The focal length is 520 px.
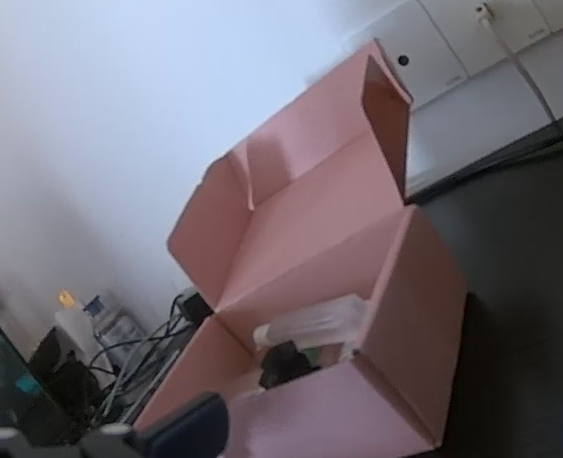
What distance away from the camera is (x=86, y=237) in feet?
2.57

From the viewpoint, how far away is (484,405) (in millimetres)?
188

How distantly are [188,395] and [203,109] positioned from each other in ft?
1.16

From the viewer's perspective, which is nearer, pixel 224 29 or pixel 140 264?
pixel 224 29

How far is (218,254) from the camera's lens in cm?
38.8

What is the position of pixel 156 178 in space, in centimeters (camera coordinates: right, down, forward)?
(-16.2, -6.5, 65.7)

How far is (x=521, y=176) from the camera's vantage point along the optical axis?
1.150 feet

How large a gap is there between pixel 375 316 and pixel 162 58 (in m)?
0.47

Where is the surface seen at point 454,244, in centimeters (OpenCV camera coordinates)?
(11.4, 1.0, 33.1)

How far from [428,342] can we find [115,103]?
1.786ft

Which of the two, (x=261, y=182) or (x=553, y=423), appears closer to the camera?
(x=553, y=423)

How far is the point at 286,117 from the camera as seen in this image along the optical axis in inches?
16.07

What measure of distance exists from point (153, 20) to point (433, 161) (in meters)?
0.35

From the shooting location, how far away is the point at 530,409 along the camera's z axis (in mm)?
168

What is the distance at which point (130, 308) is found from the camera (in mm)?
816

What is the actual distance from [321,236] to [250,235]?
4.06 inches

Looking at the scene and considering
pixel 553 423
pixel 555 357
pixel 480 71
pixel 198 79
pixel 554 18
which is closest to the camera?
pixel 553 423

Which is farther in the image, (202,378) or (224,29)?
(224,29)

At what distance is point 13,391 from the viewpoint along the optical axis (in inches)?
27.85

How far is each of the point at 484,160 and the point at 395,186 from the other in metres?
0.19

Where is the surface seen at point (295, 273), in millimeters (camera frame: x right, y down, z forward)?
(8, 27, 317)

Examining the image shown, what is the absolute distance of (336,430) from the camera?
0.651ft

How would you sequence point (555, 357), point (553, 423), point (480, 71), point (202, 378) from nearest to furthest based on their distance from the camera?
point (553, 423) → point (555, 357) → point (202, 378) → point (480, 71)
